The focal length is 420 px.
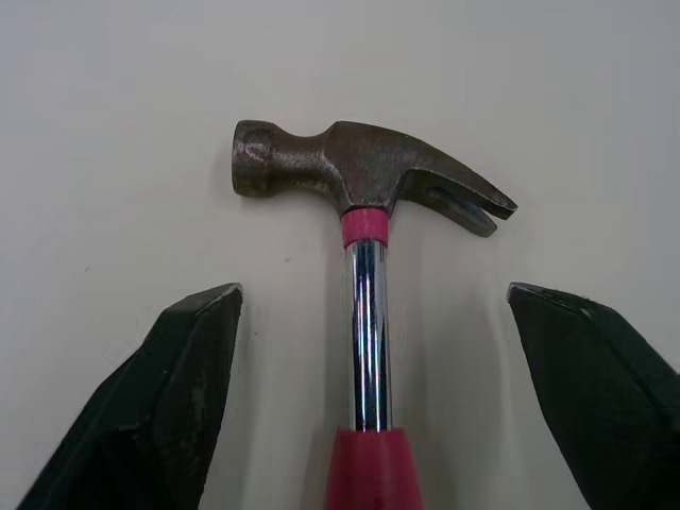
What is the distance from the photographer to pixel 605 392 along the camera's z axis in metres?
0.068

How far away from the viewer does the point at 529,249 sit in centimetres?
12.0

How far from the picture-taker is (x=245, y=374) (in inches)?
4.02

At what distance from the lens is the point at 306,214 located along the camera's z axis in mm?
121

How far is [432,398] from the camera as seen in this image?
103 mm

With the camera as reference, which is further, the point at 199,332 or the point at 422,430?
the point at 422,430

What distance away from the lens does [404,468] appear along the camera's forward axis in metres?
0.081

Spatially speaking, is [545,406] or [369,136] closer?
[545,406]

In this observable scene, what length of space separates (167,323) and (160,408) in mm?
17

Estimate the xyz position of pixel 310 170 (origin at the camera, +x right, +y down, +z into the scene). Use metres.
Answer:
(-0.008, -0.022, 0.107)

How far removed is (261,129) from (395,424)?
82 mm

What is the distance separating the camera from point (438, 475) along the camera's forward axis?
3.82 inches

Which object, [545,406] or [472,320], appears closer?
[545,406]

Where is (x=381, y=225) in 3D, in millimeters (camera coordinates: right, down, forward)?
(9, -7, 101)

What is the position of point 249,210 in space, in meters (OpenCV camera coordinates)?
(-0.027, -0.013, 0.120)

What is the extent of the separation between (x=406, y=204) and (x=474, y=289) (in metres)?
0.032

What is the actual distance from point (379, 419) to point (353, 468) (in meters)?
0.011

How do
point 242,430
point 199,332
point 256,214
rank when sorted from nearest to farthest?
point 199,332 → point 242,430 → point 256,214

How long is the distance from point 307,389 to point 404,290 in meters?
0.036

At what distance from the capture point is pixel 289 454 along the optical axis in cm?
9.7

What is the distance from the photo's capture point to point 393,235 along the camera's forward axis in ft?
0.397

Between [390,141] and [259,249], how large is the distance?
0.149ft

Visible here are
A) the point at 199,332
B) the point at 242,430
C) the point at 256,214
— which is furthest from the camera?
the point at 256,214
